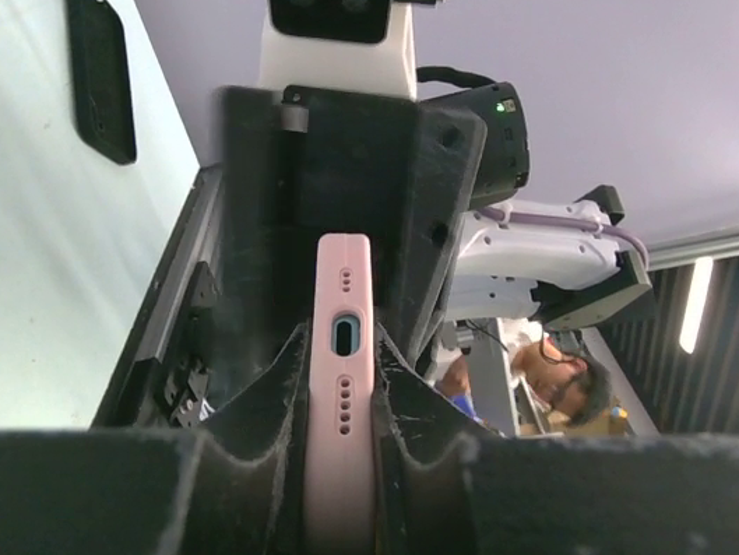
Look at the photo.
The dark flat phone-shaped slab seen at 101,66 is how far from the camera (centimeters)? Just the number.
44.9

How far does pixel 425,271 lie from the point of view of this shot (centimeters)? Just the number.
17.9

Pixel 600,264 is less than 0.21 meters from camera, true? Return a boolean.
false

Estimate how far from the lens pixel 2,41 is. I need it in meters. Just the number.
0.334

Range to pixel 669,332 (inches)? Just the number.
156.0

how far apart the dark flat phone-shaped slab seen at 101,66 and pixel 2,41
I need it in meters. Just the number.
0.118

